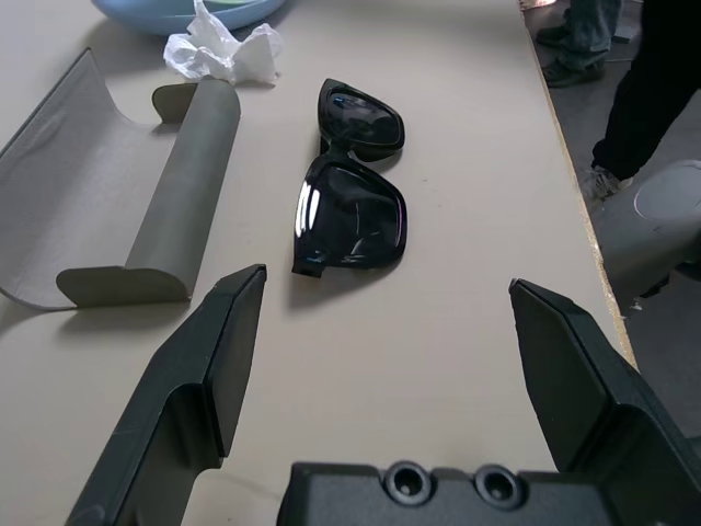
<question>Depth of the surface at [584, 437] from the viewer?</question>
<answer>8.3 centimeters</answer>
<question>Which is at less depth: the surface at [283, 185] or the surface at [61, 432]?</question>
<answer>The surface at [61, 432]</answer>
<question>Judging from the image, how far is the surface at [283, 185] from the surface at [108, 119]?</question>
<answer>13.6 centimeters</answer>
<question>Depth estimate for the surface at [667, 306], please.</question>
<answer>92.3 centimeters</answer>
<question>How far does the camera sit from the surface at [108, 119]?</question>
<answer>28.3 centimeters</answer>
